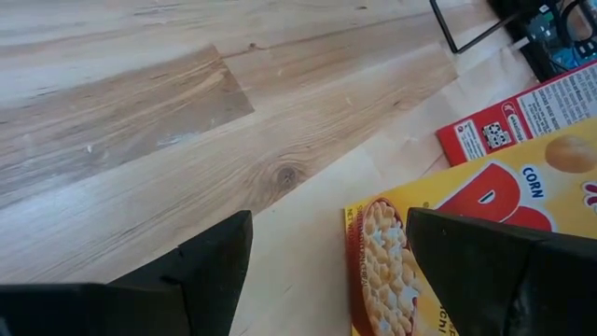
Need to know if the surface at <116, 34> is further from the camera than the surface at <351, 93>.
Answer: No
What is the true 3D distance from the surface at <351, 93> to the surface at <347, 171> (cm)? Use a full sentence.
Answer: The vector from the surface at <351, 93> to the surface at <347, 171> has a length of 5.9cm.
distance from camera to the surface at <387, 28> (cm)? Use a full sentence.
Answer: In this image, the depth of the surface at <387, 28> is roughly 26.6cm.
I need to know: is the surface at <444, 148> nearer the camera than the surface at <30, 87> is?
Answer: No
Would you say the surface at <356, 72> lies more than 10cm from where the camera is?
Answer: Yes
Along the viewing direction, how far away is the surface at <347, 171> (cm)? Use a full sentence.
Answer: The distance from the camera to the surface at <347, 171> comes out to 17.6cm.
